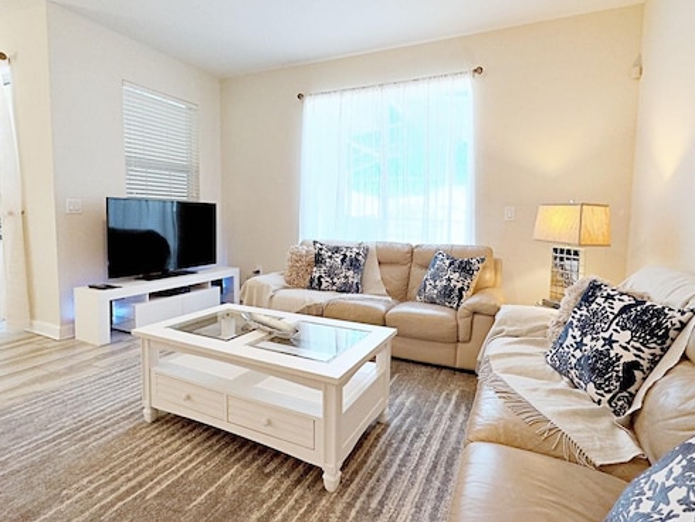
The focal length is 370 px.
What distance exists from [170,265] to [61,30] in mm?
2064

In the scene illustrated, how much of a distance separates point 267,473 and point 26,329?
2.99 m

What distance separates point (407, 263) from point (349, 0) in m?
2.09

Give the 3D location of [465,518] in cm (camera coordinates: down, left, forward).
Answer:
(59, -28, 88)

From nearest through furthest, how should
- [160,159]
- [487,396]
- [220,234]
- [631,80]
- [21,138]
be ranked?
[487,396], [631,80], [21,138], [160,159], [220,234]

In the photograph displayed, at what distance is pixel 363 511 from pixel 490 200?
2.55 metres

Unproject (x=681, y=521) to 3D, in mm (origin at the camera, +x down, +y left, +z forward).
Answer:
(412, -533, 588)

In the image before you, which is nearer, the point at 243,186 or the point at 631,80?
the point at 631,80

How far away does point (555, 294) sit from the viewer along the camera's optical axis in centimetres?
266

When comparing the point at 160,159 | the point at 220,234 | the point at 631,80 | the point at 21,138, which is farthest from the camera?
the point at 220,234

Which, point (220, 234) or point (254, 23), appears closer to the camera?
point (254, 23)

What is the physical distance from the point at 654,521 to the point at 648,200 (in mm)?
2451

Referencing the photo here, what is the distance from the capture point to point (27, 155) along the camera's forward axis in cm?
309

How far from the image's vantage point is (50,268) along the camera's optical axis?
3.14 m

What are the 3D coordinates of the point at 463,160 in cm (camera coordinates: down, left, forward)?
(-89, -103, 317)

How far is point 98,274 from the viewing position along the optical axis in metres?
3.38

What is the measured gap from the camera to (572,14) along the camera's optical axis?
269 cm

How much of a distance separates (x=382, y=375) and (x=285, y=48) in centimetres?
314

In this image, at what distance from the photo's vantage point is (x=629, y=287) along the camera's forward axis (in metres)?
1.75

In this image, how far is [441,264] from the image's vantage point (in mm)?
2885

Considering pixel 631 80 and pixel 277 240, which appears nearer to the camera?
pixel 631 80

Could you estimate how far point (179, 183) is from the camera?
406 centimetres

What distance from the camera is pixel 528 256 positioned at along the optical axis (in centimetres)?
306
